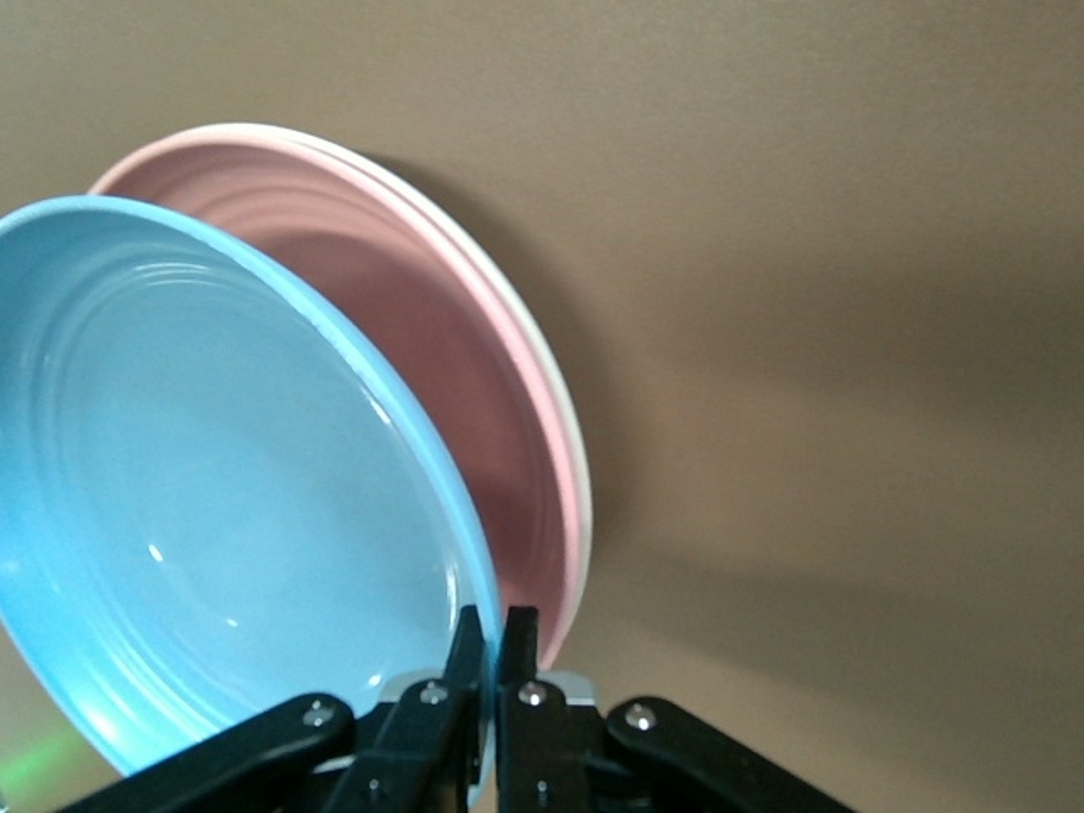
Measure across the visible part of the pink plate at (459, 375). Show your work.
Physical size ≈ 15.2 cm
Edge pixels: (196, 127), (591, 539)
Size in pixels = √((591 - 196)² + (539 - 127)²) = 571 px
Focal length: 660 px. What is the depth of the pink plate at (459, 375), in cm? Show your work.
Distance = focal length · physical size / size in pixels = 660 · 15.2 / 571 = 17.6 cm
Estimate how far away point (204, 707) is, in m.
0.220
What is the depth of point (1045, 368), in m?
0.140
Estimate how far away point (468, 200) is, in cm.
17.6
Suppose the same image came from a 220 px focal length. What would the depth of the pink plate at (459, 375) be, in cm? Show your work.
Distance = focal length · physical size / size in pixels = 220 · 15.2 / 571 = 5.9 cm
